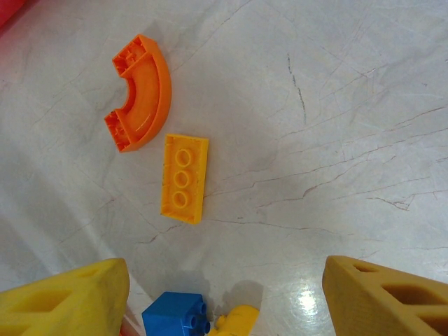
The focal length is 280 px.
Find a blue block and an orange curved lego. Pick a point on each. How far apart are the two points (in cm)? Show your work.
Blue block: at (178, 314), depth ≈ 20.4 cm
Orange curved lego: at (133, 124), depth ≈ 21.4 cm
Difference across the image ≈ 14.8 cm
Depth difference = 21.4 − 20.4 = 1.0 cm
Straight-line distance = √(difference across the image² + depth difference²) = √(14.8² + 1.0²) = 14.8 cm
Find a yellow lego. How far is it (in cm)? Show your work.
Location: (185, 152)
Edge pixels: (179, 219), (187, 136)
Span in the image = √((187 − 179)² + (219 − 136)²) = 83 px
Real span ≈ 6.3 cm
Depth = focal length × real span / span in the image = 280 × 6.3 / 83 = 21.3 cm
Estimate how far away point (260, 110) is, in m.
0.185
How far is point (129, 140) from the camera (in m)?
0.211
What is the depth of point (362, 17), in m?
0.153
